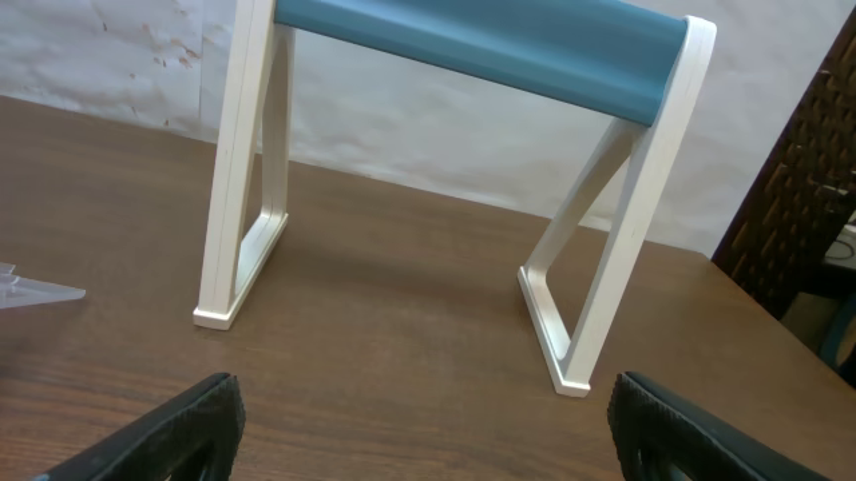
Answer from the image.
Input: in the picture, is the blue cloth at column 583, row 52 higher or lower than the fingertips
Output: Higher.
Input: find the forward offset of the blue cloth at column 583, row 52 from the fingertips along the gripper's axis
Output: Roughly 24.0 cm.
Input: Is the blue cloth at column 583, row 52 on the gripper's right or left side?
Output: Right.
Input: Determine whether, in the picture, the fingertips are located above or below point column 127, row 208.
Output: Below.
